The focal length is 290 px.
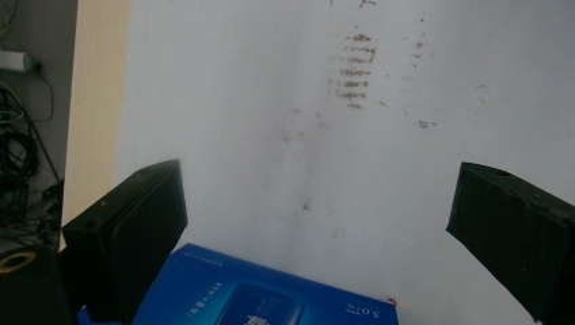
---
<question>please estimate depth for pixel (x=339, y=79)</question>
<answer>296 mm</answer>
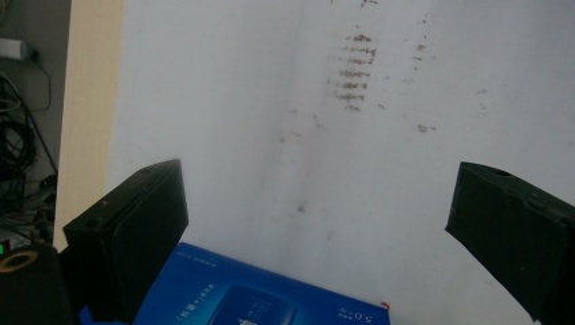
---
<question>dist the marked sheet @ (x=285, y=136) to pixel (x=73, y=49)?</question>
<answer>304 mm</answer>
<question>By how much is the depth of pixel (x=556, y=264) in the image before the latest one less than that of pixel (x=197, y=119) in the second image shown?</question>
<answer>268 mm</answer>
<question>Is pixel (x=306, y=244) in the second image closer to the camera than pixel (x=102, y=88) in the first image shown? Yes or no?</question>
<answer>Yes</answer>
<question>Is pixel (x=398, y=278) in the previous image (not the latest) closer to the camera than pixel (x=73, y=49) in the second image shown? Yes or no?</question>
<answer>Yes</answer>
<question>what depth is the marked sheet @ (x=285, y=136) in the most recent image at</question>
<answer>307 mm</answer>
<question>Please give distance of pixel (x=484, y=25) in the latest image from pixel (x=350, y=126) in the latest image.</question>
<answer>145 mm</answer>
